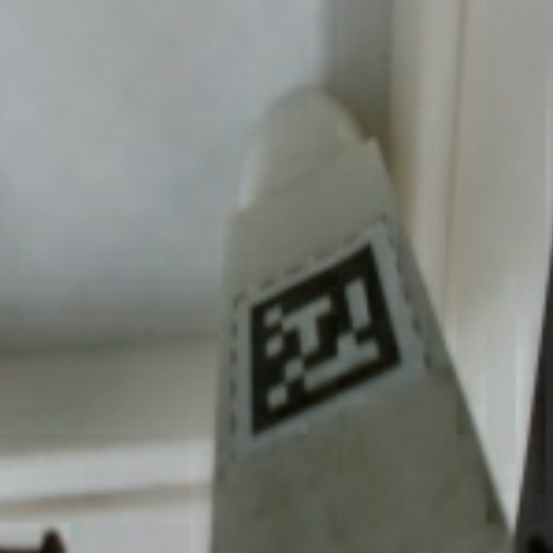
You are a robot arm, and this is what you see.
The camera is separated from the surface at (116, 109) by 0.136 m.
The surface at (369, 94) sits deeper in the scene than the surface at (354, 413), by 0.064 m.
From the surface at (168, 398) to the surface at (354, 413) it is 0.076 m.
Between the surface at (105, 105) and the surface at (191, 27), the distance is 0.023 m.
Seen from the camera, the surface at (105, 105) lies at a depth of 0.135 m.
